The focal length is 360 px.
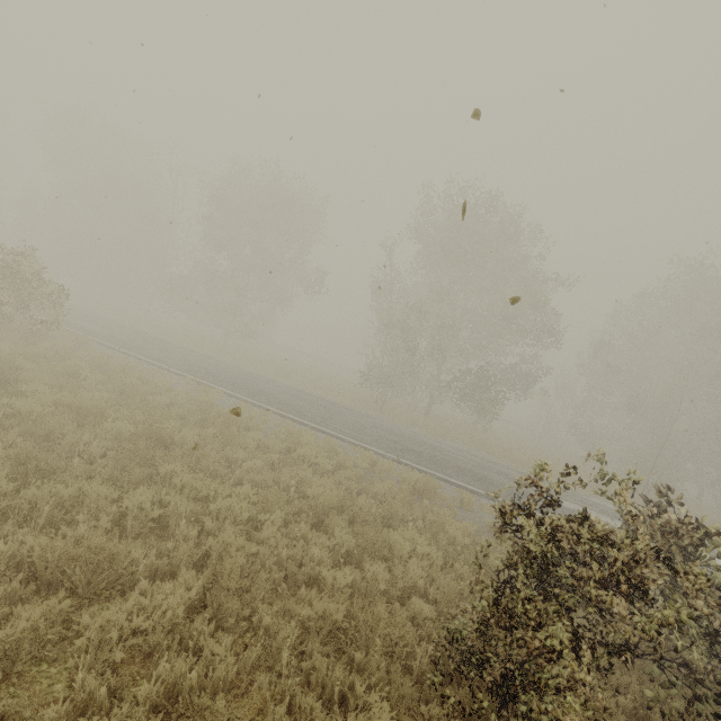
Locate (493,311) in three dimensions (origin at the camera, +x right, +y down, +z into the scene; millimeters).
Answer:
(9229, -3388, 24922)

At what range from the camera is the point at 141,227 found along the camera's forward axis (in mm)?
34719

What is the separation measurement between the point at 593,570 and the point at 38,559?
5943mm

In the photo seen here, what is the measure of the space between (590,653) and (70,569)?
5.50 metres

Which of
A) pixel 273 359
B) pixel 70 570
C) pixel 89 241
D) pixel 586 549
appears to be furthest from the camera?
pixel 89 241

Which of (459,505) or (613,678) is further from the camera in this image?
(459,505)

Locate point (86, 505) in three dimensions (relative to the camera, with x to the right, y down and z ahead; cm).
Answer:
(-397, 210, 522)

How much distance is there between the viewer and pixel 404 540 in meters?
6.93

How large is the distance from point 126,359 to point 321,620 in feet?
47.5

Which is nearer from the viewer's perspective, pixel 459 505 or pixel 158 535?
pixel 158 535

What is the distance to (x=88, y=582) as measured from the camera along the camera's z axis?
4141 mm

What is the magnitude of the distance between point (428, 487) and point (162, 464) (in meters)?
7.66

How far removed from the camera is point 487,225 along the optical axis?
2181 centimetres

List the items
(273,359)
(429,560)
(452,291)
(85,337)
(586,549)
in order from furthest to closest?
(273,359) → (452,291) → (85,337) → (429,560) → (586,549)

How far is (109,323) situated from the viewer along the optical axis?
73.0 ft

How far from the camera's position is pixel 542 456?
87.2 feet

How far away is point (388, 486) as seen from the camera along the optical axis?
9.33 meters

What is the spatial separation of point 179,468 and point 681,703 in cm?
851

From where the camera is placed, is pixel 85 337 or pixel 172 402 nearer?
pixel 172 402

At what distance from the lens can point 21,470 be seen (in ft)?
17.6
